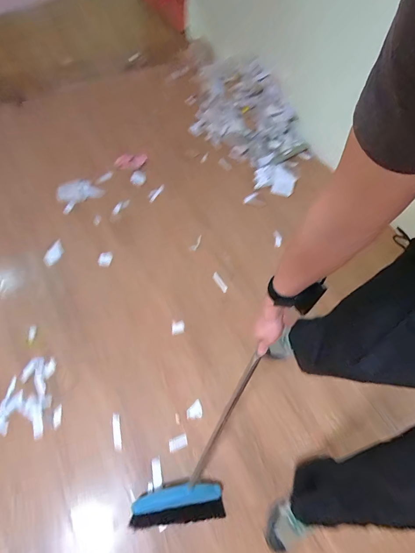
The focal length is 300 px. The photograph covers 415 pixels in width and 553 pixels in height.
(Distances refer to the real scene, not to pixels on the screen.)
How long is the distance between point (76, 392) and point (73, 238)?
675mm

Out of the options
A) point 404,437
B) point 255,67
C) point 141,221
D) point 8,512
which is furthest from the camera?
point 255,67

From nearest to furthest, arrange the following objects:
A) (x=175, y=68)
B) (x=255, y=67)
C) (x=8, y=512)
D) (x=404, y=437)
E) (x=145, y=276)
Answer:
(x=404, y=437) → (x=8, y=512) → (x=145, y=276) → (x=255, y=67) → (x=175, y=68)

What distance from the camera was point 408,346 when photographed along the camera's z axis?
47.6cm

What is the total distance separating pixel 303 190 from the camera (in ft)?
5.137

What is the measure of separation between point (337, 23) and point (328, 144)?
2.874 feet

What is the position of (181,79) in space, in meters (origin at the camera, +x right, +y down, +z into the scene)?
(-0.201, -1.513, 2.323)

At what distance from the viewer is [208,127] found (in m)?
1.886

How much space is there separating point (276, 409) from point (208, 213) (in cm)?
96.4

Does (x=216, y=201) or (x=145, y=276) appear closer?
(x=145, y=276)

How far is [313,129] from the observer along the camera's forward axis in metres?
1.915

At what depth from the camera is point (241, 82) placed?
1.995 meters

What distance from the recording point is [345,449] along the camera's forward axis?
3.202ft

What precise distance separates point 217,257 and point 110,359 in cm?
63.7

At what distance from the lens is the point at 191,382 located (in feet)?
3.473

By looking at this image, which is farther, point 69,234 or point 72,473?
point 69,234

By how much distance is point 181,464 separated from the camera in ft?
3.128

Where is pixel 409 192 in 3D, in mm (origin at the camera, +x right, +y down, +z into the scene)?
(193, -81, 289)

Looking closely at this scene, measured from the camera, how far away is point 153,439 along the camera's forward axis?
97.3cm

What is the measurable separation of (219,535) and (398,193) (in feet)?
3.414

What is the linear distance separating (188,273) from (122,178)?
668 millimetres

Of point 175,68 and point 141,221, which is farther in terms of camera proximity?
point 175,68

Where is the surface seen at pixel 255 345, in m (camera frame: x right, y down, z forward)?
(0.179, 0.261, 1.134)
